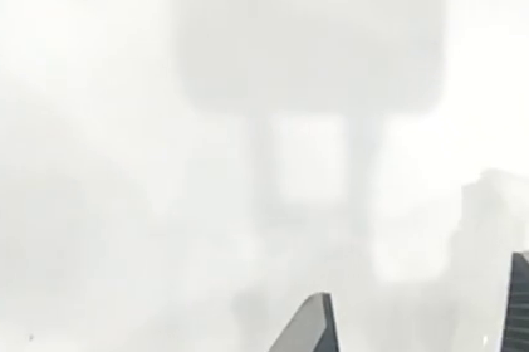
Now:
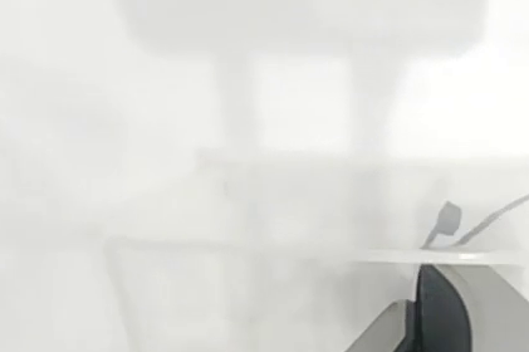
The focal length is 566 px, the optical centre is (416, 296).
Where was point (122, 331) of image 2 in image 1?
[161, 326]
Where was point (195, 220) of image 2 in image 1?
[227, 239]
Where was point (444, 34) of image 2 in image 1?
[410, 115]
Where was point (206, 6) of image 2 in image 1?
[250, 92]
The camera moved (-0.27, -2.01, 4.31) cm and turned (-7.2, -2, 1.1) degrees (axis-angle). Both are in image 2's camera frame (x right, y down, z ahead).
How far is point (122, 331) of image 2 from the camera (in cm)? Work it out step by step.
Match in image 1: (161, 326)
Lens distortion: small
Without the rotation = (161, 326) rotated by (7.2, 2, -1.1) degrees = (184, 259)
Shift in y = 259 - 331 = -72 px
Pixels from centre = 259 - 296 = -37 px
Depth = (focal length · move down - pixels from centre · move ahead) / shift = (566 · (-2.01) - (-37) · 4.31) / (-72) = (-1137.66 - (-159.47)) / (-72) = -978.19 / (-72) = 13.6 cm
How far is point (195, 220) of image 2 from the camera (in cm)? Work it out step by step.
Match in image 1: (227, 239)
Lens distortion: small
Without the rotation = (227, 239) rotated by (7.2, 2, -1.1) degrees = (243, 170)
Shift in y = 170 - 220 = -50 px
Pixels from centre = 170 - 296 = -126 px
Depth = (focal length · move down - pixels from centre · move ahead) / shift = (566 · (-2.01) - (-126) · 4.31) / (-50) = (-1137.66 - (-543.06)) / (-50) = -594.6 / (-50) = 11.9 cm
